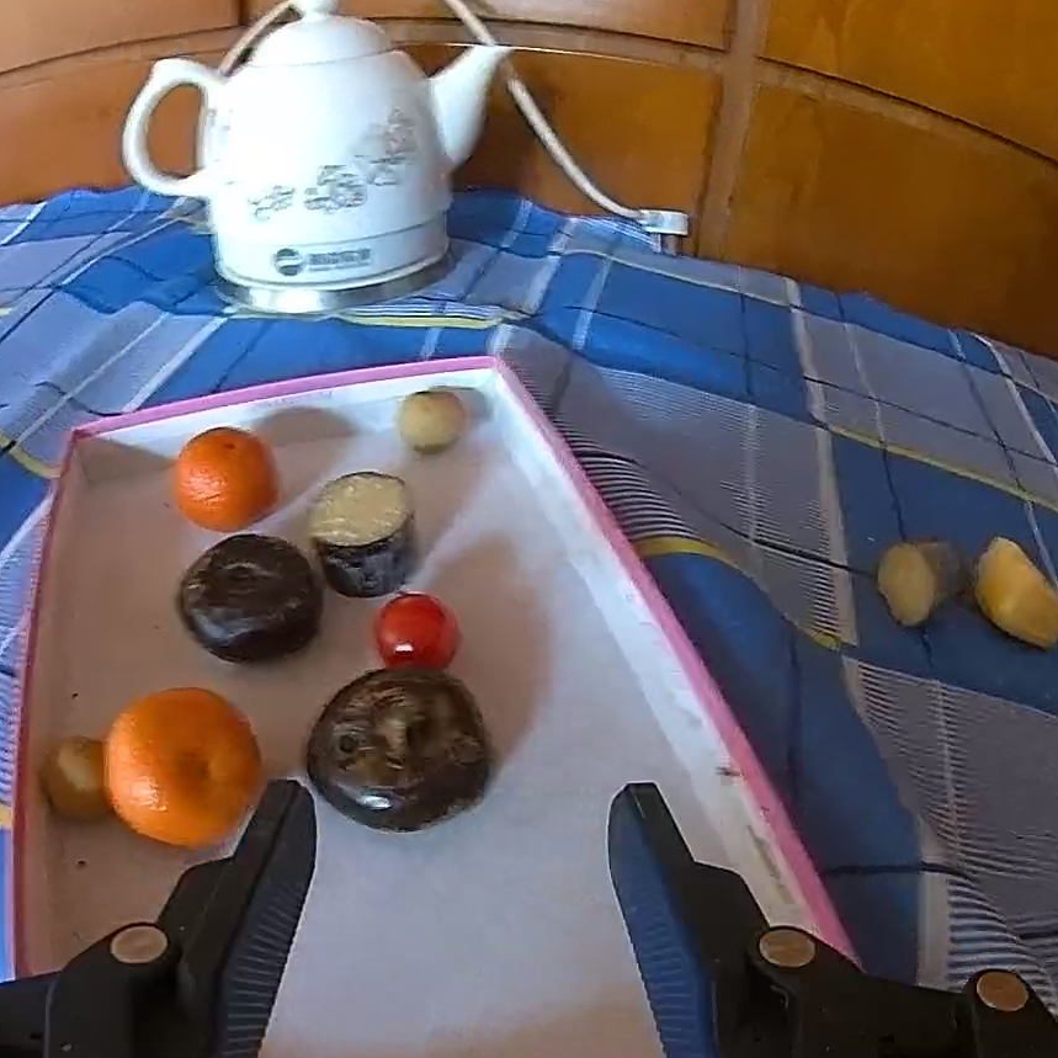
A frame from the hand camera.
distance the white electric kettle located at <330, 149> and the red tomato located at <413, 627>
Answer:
0.287 m
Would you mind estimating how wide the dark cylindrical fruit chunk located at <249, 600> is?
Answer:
0.042 m
